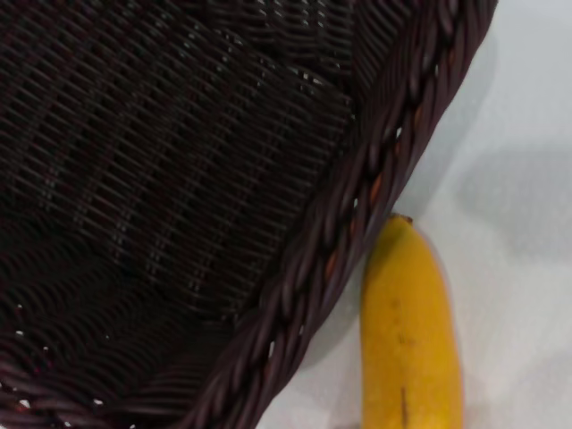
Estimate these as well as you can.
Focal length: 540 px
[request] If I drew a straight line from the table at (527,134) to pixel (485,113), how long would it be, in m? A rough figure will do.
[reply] 0.02 meters
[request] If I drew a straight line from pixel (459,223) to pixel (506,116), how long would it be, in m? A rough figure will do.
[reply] 0.06 meters
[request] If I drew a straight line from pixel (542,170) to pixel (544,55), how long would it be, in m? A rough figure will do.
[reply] 0.06 meters
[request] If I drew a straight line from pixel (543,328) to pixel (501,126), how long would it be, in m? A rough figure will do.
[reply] 0.10 meters
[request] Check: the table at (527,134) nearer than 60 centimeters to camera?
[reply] yep
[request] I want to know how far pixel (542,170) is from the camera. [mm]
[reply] 271 millimeters
